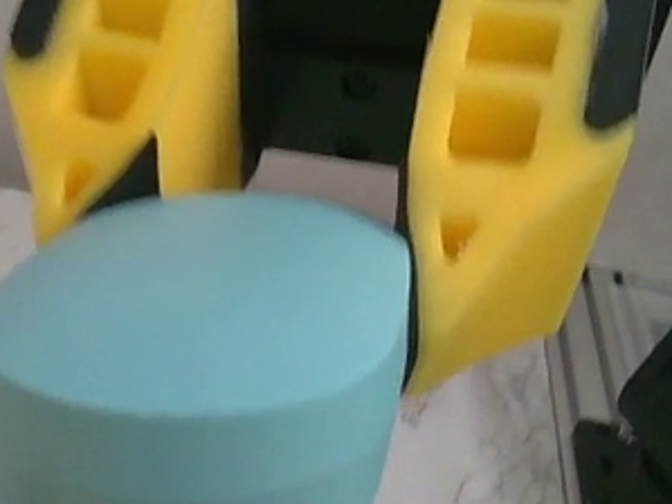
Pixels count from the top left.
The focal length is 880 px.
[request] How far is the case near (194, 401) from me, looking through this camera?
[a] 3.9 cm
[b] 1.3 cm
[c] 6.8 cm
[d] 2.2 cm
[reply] [c] 6.8 cm
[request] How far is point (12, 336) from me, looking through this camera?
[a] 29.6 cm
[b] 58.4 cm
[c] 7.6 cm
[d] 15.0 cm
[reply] [c] 7.6 cm
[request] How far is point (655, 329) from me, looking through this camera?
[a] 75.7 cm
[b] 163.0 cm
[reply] [a] 75.7 cm
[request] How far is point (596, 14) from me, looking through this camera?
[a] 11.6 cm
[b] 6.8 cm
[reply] [a] 11.6 cm
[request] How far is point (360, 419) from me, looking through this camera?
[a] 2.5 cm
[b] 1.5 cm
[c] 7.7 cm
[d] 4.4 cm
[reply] [c] 7.7 cm
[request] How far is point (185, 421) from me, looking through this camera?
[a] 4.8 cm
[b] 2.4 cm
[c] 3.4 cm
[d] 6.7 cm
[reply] [d] 6.7 cm
